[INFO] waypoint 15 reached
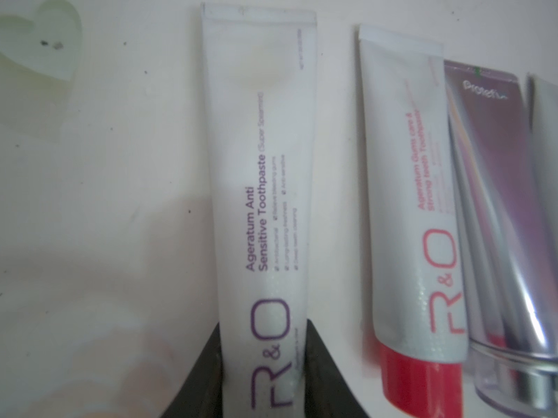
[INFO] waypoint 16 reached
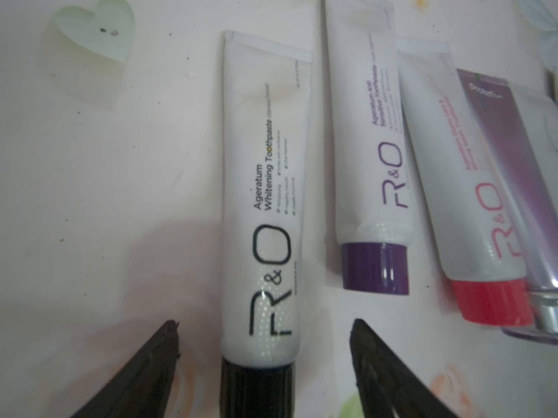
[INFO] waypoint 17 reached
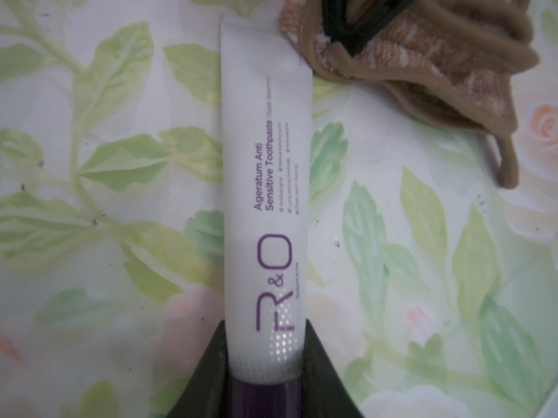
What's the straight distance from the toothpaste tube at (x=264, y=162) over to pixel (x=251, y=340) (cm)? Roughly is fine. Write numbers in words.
Six centimetres
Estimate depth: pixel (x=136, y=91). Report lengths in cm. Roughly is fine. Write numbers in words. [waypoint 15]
Ten centimetres
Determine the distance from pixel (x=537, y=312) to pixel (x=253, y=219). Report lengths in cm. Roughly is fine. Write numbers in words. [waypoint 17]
Fifteen centimetres
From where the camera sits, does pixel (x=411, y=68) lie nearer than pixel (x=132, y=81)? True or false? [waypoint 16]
False
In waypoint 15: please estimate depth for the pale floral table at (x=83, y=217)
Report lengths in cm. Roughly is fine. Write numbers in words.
Nine centimetres
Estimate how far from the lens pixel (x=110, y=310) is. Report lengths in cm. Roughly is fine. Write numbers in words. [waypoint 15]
Nine centimetres
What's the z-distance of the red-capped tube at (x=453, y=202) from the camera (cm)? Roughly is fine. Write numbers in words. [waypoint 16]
Thirteen centimetres
